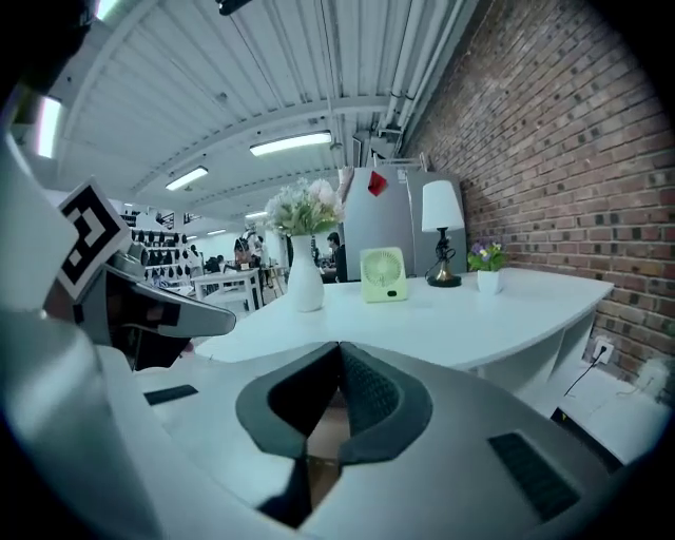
Prompt: Estimate the depth separation of the point at (344, 135) relative to the point at (393, 164).
[1] 0.67 m
[2] 0.35 m
Response: 1

Prompt: Please tell me the depth of the point at (454, 153) as seen from the camera.
[1] 1.10 m
[2] 0.69 m
[3] 0.28 m
[4] 0.44 m
Response: 1

Prompt: From where the camera sits, does the point at (394, 148) lie nearer than the point at (427, 332)?
[1] No
[2] Yes
Response: 1

Prompt: For this image, determine the depth of the point at (311, 120).
[1] 5.99 m
[2] 1.90 m
[3] 10.63 m
[4] 3.37 m
Response: 2

